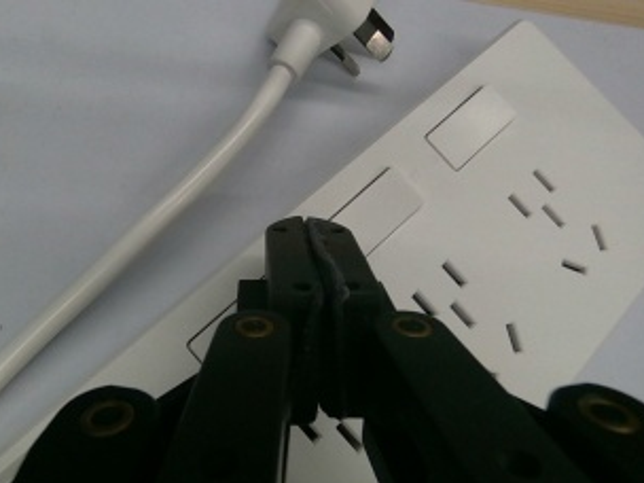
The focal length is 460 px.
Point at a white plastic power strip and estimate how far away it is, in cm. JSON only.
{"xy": [517, 210], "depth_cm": 13.2}
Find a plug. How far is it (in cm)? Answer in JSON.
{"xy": [312, 24], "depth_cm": 13.6}
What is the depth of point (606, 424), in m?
0.057
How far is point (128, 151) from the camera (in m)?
0.143
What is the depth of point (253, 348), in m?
0.068
